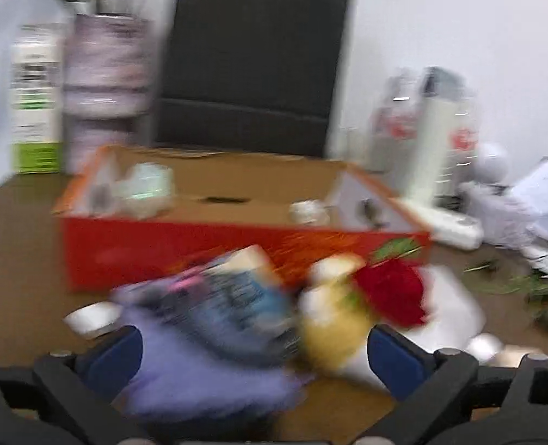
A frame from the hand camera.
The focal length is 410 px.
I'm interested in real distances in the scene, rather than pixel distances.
Distance (point x=451, y=412, point x=414, y=282):
18.6 cm.
point x=186, y=416 distance from lens:
19.1 cm.
point x=423, y=282 depth:
25.6 cm.
point x=414, y=282 camera depth:
25.3 cm.
point x=164, y=355 depth (from camera):
21.9 cm.
closer: point x=455, y=388 or point x=201, y=192:
Point x=455, y=388.
point x=451, y=412 distance from lens:
7.4 cm.
straight-line distance point x=423, y=282 to point x=164, y=355:
17.0 cm.
